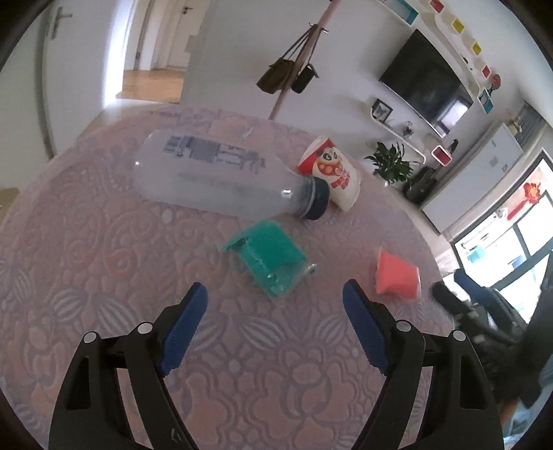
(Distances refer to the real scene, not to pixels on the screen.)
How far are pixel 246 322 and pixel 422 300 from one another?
225 mm

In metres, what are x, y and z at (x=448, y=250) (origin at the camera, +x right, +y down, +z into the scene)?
(2.281, 0.284, 2.140)

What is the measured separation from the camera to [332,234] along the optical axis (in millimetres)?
208

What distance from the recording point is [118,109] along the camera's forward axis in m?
1.226

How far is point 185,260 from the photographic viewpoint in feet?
0.464

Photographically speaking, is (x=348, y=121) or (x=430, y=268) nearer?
(x=430, y=268)

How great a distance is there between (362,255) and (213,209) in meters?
0.154

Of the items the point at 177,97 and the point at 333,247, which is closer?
the point at 333,247

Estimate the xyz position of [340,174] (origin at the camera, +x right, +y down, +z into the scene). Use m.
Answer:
(0.069, -0.059, 0.216)

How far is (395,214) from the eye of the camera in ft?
0.954

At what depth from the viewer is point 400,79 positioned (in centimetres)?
115.0

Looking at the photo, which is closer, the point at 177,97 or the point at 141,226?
the point at 141,226

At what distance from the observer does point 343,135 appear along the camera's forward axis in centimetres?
167.8

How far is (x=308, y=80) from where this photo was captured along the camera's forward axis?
107.7 cm

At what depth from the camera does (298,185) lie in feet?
0.559

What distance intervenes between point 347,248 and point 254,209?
0.105 metres

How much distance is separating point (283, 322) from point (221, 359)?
0.170ft

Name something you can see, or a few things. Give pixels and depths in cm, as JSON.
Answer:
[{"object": "patterned tablecloth", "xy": [104, 249], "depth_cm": 11.6}]
